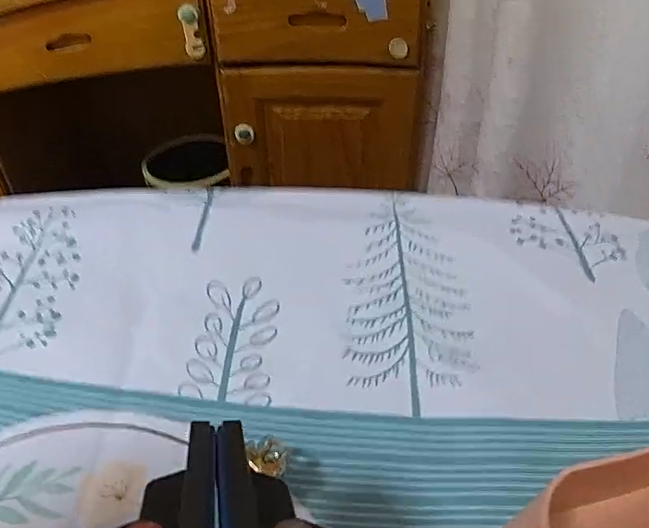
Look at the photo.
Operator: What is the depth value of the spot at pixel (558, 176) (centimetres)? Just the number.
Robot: 51
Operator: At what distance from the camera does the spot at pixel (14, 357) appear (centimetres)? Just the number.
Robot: 20
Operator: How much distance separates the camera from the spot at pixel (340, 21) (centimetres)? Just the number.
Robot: 71
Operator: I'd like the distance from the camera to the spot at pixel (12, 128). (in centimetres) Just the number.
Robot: 89
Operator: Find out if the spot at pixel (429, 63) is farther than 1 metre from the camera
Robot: no
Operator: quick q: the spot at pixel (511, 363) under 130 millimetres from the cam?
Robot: no
